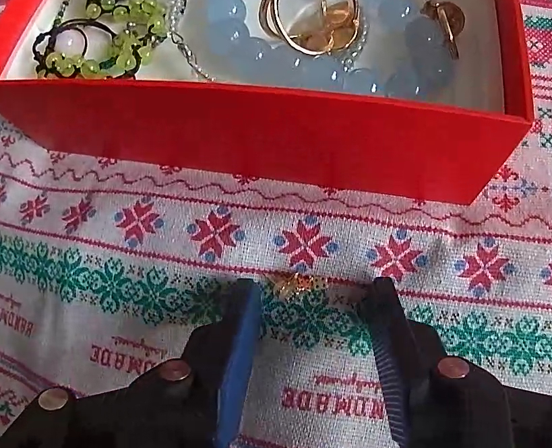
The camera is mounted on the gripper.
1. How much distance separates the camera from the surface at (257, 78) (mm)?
around 107 millimetres
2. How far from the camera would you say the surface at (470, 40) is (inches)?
around 3.9 inches
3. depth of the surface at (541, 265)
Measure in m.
around 0.109 metres
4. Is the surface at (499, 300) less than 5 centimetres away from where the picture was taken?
nope
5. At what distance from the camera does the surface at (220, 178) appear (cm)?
around 13.9 centimetres
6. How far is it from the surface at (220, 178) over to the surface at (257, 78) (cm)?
around 4.2 centimetres
